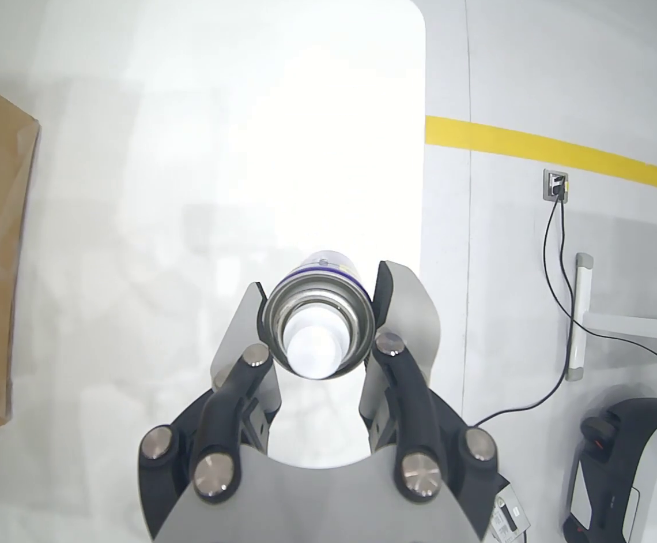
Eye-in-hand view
i need the depth for the white table at column 259, row 140
Answer in a sentence.
The camera depth at the white table at column 259, row 140 is 225 millimetres.
Where along the depth axis is the silver metal spray can at column 321, row 336, counting from the camera? Answer in a sentence.
Measured from the camera, the silver metal spray can at column 321, row 336 is 88 millimetres away.
From the camera, how far is pixel column 524, row 298? Answer in a sentence.
The range from the camera to pixel column 524, row 298 is 954 millimetres.
In three-dimensional space, how far apart are the silver metal spray can at column 321, row 336 and the white table at column 259, row 140? Answer in a sentence.
As the crow flies, the silver metal spray can at column 321, row 336 to the white table at column 259, row 140 is 194 millimetres.
Judging by depth only, is pixel column 143, row 30 nearer to the viewer than pixel column 583, row 312? (yes/no)
Yes.
In terms of distance from the camera, does pixel column 443, row 92 exceed pixel column 182, row 62? (yes/no)
Yes.
quick q: pixel column 40, row 55 under 97 millimetres from the cam? (yes/no)
No.
